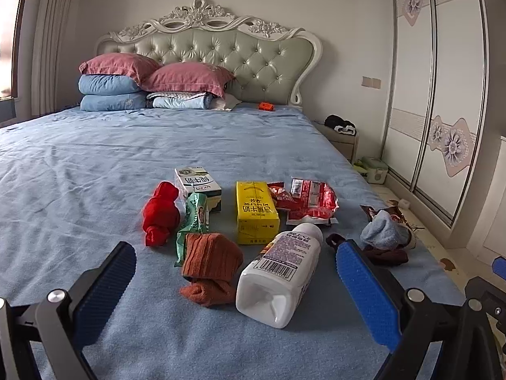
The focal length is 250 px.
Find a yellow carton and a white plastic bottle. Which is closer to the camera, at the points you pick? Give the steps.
Yellow carton: at (256, 213), depth: about 29.9 cm
White plastic bottle: at (278, 276), depth: about 17.4 cm
Depths: 17.4 < 29.9
Closer to the camera: white plastic bottle
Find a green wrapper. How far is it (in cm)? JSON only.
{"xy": [193, 223], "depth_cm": 27.6}
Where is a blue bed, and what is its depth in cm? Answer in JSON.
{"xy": [33, 186], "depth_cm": 39.0}
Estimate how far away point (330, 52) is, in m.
1.905
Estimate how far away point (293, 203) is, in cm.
36.4
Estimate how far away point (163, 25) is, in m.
1.911
